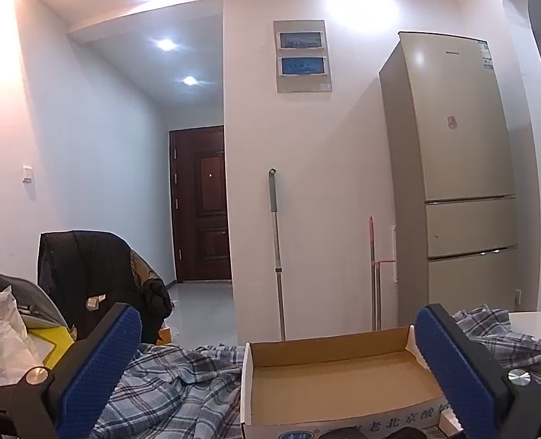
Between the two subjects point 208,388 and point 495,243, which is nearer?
point 208,388

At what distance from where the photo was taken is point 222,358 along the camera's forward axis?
1.503ft

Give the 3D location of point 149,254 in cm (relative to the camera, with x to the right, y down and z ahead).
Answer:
(-141.9, 41.4, 368.2)

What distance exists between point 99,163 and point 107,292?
1696mm

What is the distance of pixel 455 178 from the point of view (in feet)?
4.318

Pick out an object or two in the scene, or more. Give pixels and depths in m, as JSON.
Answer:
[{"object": "plaid cloth", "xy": [170, 427], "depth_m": 0.300}, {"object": "cardboard box", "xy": [335, 377], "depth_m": 0.395}]

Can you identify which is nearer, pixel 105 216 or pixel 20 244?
pixel 20 244

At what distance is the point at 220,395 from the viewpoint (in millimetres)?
363

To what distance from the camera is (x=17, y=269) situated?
1.529 meters

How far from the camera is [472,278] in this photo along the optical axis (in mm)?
1323

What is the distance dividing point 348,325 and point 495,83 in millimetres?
1559

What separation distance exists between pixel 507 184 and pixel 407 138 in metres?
0.562

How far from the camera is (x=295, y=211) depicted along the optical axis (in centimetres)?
184.1

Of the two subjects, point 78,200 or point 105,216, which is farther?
point 105,216

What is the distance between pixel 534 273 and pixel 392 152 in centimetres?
111.1

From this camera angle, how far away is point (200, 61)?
2.960 meters

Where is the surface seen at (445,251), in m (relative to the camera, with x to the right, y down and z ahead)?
(0.779, 0.149, 1.331)

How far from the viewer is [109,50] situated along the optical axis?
2484 millimetres
